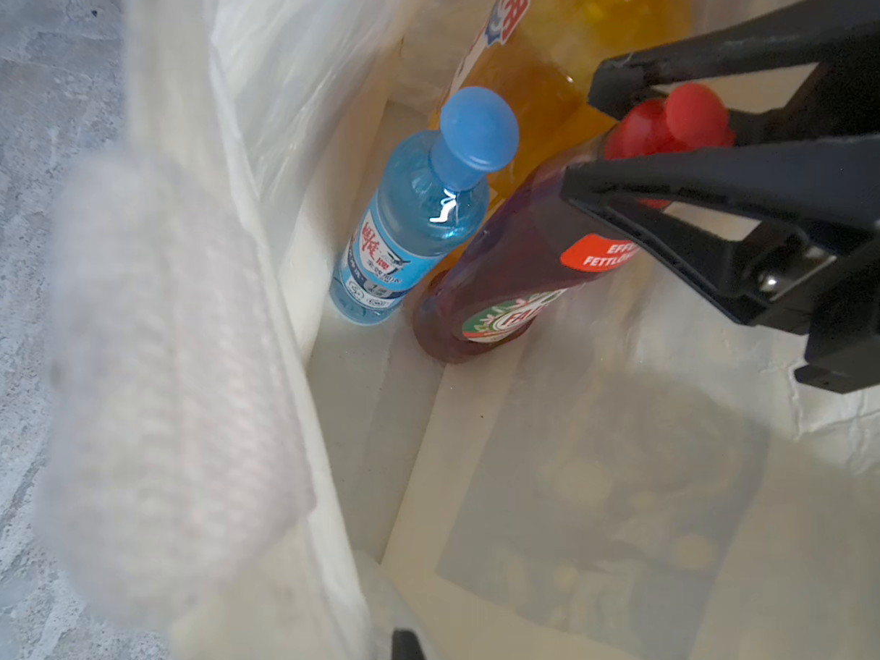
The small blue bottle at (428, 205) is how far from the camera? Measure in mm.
The distance from the camera to the small blue bottle at (428, 205) is 203 mm.
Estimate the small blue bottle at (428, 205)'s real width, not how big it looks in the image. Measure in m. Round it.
The real width of the small blue bottle at (428, 205) is roughly 0.05 m.
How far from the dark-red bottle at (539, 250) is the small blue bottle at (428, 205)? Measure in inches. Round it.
The small blue bottle at (428, 205) and the dark-red bottle at (539, 250) are 2 in apart.
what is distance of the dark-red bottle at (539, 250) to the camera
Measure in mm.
The estimated depth of the dark-red bottle at (539, 250) from the camera is 186 mm.
